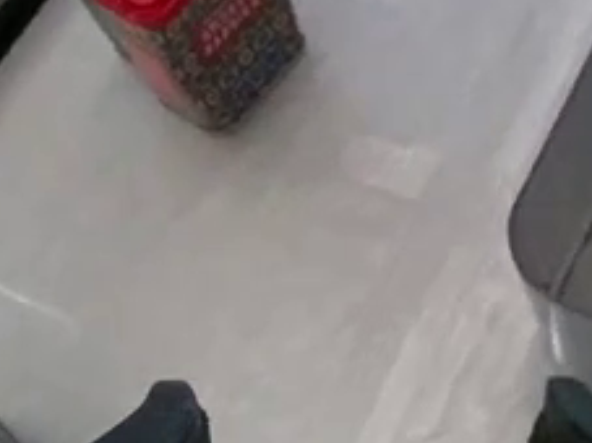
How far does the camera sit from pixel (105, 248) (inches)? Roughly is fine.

roughly 15 in

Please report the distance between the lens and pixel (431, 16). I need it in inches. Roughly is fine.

roughly 15 in

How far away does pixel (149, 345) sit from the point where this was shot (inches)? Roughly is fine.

roughly 13 in

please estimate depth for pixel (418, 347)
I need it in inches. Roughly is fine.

roughly 12 in

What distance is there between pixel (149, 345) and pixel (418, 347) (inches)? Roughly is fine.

roughly 4 in

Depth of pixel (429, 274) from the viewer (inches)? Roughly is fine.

roughly 13 in

